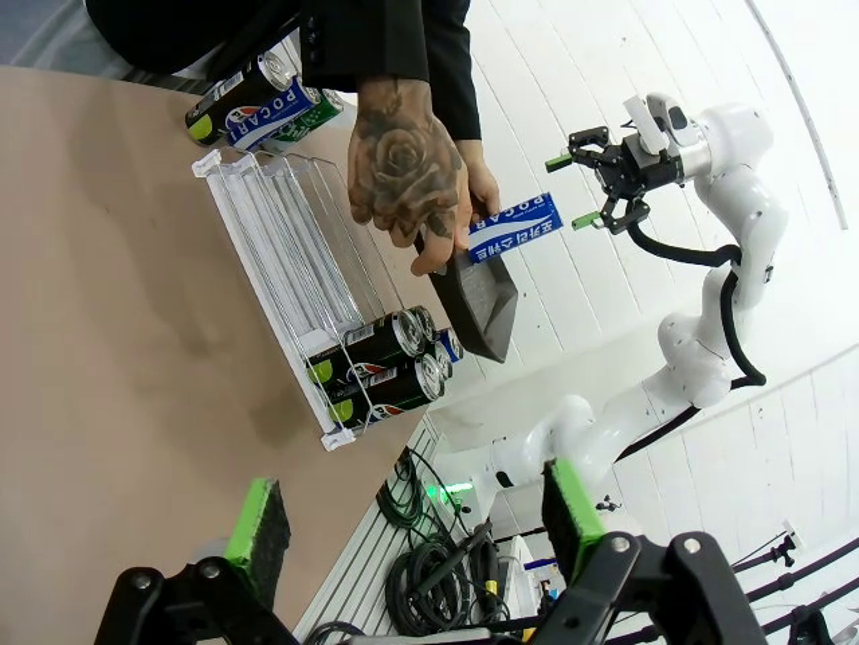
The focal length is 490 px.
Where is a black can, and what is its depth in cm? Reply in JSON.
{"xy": [380, 346], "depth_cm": 52.6}
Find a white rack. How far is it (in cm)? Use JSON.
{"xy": [282, 215], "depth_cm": 64.5}
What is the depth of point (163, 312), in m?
0.401
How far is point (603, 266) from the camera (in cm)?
199.0
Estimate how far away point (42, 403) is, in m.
0.262
